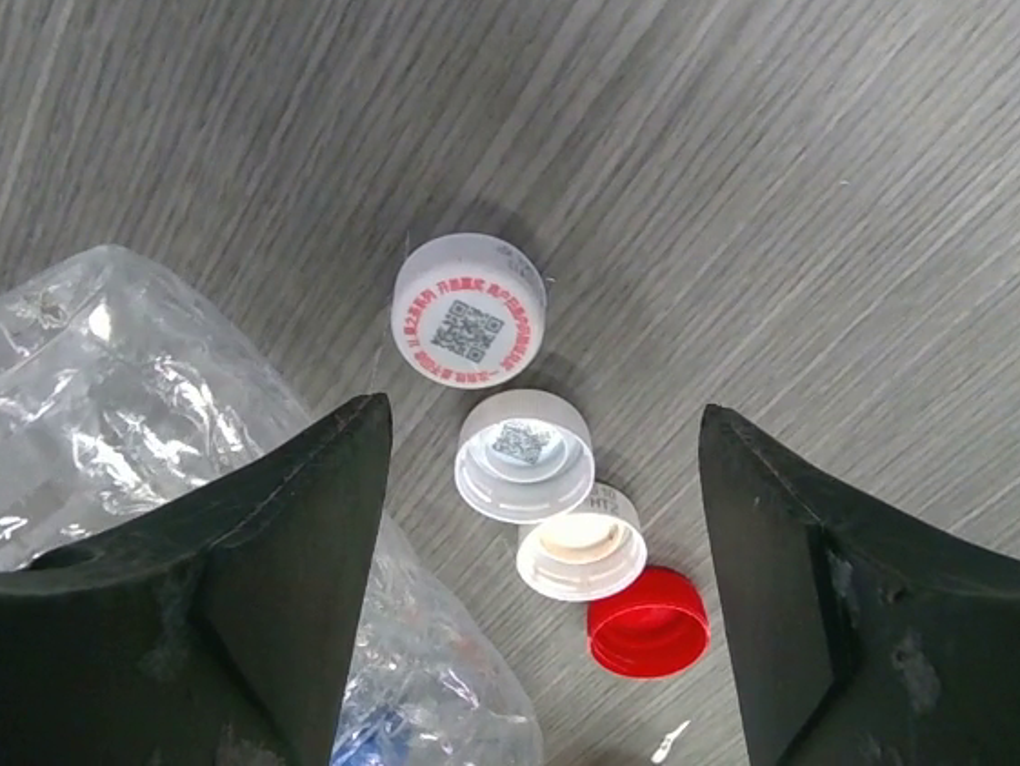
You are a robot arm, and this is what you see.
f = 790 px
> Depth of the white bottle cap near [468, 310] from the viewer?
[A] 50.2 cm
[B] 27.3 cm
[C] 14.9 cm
[C] 14.9 cm
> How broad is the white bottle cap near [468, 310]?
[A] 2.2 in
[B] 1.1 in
[B] 1.1 in
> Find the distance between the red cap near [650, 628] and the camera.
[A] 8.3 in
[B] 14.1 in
[A] 8.3 in
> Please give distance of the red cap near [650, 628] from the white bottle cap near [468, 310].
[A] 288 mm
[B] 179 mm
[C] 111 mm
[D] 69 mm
[C] 111 mm
